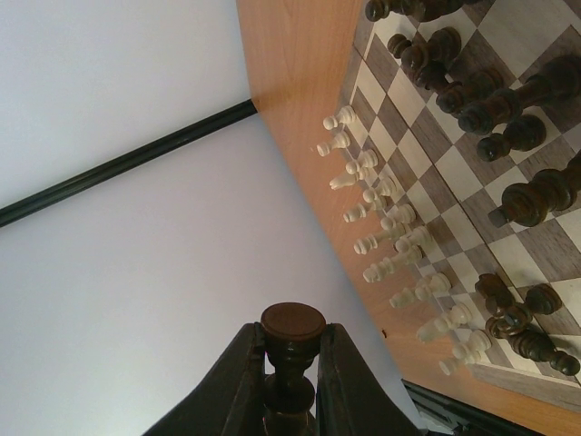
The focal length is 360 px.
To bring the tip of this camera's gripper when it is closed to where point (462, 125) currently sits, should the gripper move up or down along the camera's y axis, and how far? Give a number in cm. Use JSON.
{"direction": "up", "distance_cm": 6.6}

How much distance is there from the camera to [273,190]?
0.861 m

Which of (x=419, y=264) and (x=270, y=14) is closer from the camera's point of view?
(x=419, y=264)

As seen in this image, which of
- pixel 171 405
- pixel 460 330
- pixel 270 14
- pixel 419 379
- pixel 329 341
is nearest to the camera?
pixel 329 341

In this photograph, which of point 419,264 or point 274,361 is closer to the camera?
point 274,361

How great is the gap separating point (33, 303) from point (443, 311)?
2.771 ft

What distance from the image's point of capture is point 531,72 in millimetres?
147

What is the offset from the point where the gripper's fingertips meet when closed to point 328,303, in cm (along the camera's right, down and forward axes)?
(8.2, 15.9, 68.4)

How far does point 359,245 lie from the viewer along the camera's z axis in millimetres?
327

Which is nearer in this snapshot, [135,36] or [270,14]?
[270,14]

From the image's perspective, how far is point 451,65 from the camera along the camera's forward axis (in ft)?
0.608

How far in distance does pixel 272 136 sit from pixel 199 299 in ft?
1.336

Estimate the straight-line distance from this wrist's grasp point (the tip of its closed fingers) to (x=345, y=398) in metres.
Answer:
0.040

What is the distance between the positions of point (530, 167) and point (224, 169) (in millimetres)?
769

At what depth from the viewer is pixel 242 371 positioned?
64 millimetres

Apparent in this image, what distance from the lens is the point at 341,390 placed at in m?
0.059

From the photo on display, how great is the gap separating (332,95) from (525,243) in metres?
0.276

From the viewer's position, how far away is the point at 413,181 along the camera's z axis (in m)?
0.275

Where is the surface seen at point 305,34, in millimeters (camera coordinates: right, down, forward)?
(17, -206, 400)

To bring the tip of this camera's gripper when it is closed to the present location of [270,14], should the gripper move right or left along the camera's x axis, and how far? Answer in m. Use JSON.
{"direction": "left", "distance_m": 0.029}

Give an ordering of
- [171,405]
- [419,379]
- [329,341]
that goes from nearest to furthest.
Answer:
[329,341]
[419,379]
[171,405]

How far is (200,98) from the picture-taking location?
31.99 inches

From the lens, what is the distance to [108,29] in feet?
1.854

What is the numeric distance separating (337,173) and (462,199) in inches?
11.69

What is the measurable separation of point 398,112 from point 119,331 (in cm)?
75.0

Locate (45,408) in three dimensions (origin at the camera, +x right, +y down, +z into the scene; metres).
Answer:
(-0.494, 0.388, 0.711)

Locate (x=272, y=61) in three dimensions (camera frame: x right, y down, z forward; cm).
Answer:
(-2.7, -24.5, 56.1)
